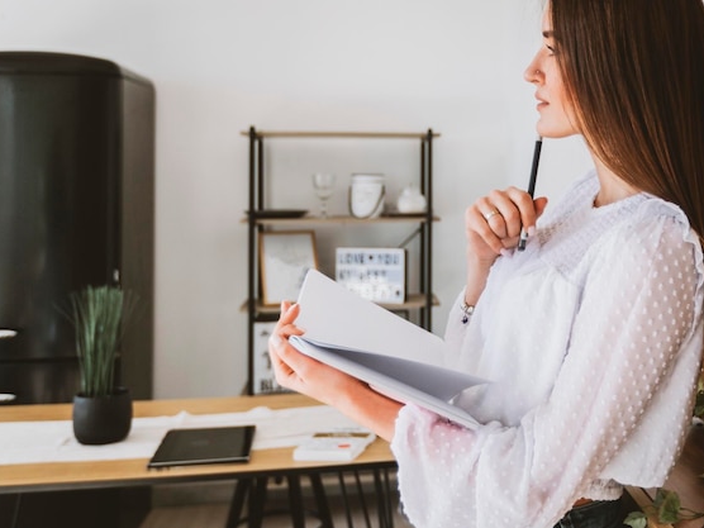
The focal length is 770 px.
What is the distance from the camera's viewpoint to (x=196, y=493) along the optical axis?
3560mm

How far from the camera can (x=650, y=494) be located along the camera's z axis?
1246 millimetres

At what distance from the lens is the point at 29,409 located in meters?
2.23

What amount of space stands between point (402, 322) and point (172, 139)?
2.65 meters

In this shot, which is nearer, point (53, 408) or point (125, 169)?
point (53, 408)

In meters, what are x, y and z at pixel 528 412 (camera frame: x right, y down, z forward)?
(0.21, 0.18, 0.92)

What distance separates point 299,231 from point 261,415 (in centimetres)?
155

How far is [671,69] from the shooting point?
2.81 feet

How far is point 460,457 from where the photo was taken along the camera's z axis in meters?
0.87

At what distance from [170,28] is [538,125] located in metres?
2.90

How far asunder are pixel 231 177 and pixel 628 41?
115 inches

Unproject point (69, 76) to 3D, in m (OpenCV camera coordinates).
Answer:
(-1.10, -0.73, 3.01)

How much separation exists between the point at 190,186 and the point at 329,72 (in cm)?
85

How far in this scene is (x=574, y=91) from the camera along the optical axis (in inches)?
35.3

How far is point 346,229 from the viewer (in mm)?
3689

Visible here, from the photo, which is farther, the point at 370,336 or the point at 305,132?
the point at 305,132

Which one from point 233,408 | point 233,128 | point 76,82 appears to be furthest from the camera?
point 233,128

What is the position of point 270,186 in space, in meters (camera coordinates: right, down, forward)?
(-0.39, -0.37, 3.66)

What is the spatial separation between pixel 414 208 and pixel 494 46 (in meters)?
0.92

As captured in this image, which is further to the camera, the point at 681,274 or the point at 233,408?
the point at 233,408

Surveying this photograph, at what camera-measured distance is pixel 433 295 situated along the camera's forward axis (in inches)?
143

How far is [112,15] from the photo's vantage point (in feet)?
11.5

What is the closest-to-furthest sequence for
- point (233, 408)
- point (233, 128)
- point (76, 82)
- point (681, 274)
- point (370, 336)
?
point (681, 274), point (370, 336), point (233, 408), point (76, 82), point (233, 128)
